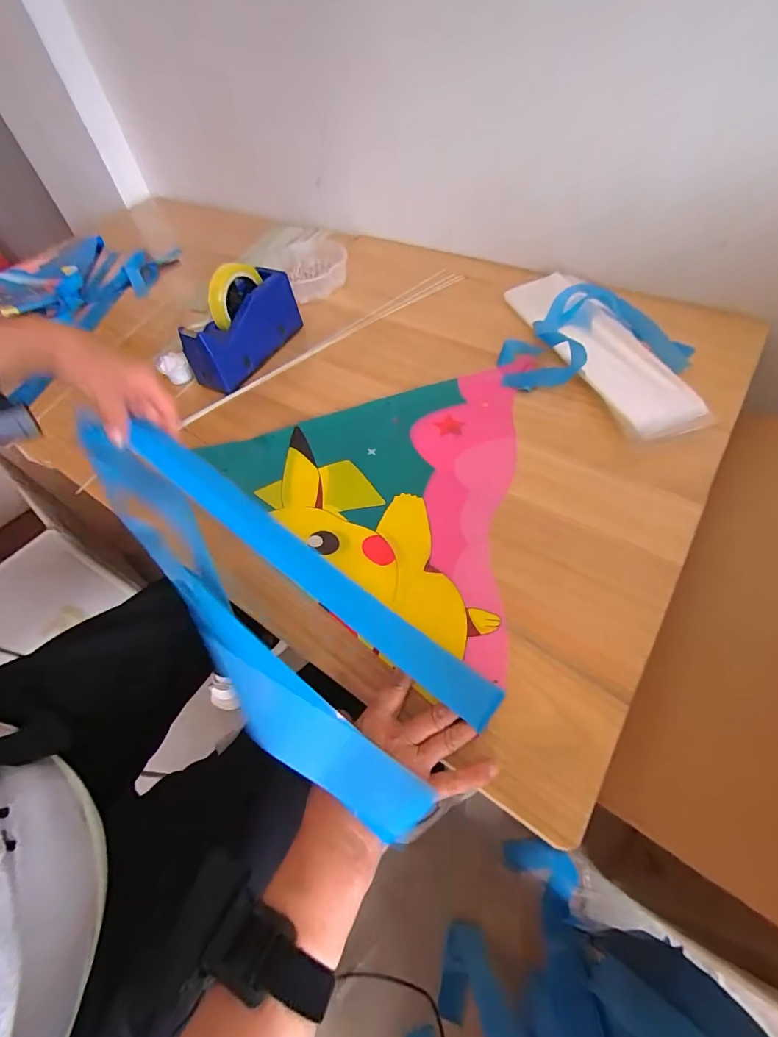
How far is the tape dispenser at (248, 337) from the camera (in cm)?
65.4
